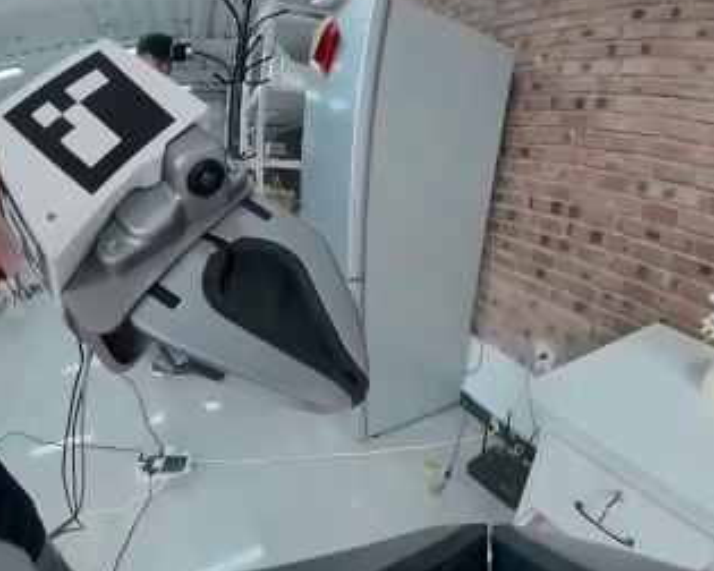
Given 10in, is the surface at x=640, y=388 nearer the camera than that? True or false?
False.
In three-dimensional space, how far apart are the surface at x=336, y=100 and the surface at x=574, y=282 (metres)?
0.951m.
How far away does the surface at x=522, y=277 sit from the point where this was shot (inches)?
47.1in.
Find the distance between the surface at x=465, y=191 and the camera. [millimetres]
1189mm.
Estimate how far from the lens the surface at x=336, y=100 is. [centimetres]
108.0cm.
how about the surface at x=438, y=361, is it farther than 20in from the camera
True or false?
True.
